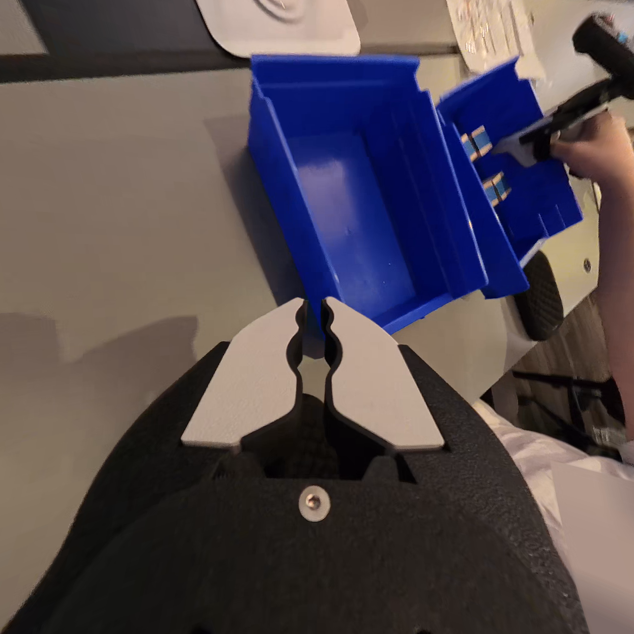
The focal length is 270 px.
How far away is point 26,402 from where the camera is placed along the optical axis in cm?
22.8

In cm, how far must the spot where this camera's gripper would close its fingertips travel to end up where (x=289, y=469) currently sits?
24.4

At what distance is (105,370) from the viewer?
25.2 cm

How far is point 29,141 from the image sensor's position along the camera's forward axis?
0.238 metres

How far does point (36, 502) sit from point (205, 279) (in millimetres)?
241

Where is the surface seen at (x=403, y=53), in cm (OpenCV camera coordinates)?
(14.3, -43.6, 44.1)

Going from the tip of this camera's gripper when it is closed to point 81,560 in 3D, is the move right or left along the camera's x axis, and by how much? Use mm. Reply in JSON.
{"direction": "left", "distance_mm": 39}

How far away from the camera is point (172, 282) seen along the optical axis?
280mm

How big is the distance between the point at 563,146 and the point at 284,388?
561mm

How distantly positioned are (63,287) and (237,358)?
0.260 m

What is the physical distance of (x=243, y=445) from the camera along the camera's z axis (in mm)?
63

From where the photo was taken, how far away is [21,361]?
22.8 centimetres

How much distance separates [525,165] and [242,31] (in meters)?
0.469

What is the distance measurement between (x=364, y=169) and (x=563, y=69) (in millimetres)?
830

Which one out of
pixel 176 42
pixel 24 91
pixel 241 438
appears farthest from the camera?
pixel 176 42

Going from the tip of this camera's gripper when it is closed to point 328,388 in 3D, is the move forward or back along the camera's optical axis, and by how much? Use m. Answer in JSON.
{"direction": "back", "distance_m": 0.066}

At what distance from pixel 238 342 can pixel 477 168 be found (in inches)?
23.77

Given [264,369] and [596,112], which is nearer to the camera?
[264,369]

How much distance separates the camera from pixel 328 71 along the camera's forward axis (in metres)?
0.269

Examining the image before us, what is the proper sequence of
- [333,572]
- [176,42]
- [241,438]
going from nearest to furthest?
[333,572] < [241,438] < [176,42]

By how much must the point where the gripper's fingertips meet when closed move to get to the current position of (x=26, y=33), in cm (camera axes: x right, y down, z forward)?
(-26.2, -24.9, 9.7)

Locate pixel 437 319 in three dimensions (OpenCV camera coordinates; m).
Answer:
(0.199, 0.004, 0.441)

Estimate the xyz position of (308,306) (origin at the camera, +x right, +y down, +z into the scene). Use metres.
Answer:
(-0.011, -0.014, 0.340)

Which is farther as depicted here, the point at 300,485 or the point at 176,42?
the point at 176,42

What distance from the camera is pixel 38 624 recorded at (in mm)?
39

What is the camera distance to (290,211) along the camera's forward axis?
278 millimetres

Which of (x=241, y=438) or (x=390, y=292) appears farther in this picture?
(x=390, y=292)
